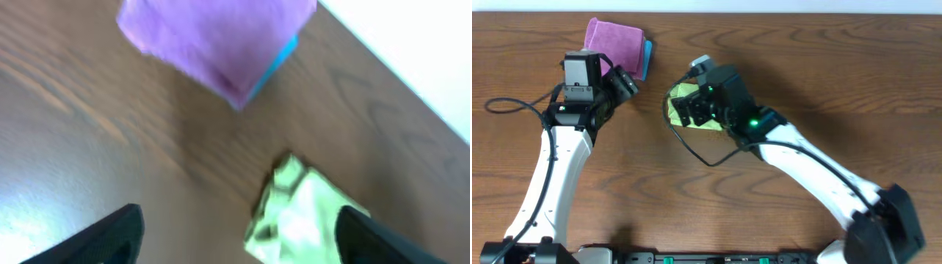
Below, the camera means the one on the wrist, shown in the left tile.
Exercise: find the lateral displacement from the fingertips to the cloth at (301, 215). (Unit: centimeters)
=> 7.6cm to the right
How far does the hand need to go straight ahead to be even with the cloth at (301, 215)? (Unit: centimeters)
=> 13.7cm
